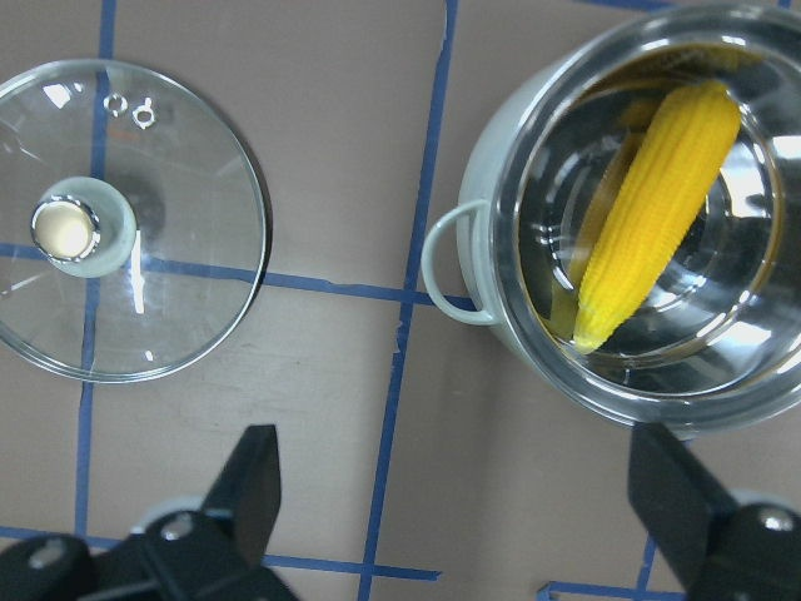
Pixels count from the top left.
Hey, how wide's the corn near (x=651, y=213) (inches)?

1.9 in

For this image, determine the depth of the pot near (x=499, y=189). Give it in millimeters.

307 mm

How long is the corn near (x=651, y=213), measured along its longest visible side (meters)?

0.192 m

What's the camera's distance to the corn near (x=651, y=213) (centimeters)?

36.5 cm

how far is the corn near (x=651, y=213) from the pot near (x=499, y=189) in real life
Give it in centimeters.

11.8 cm

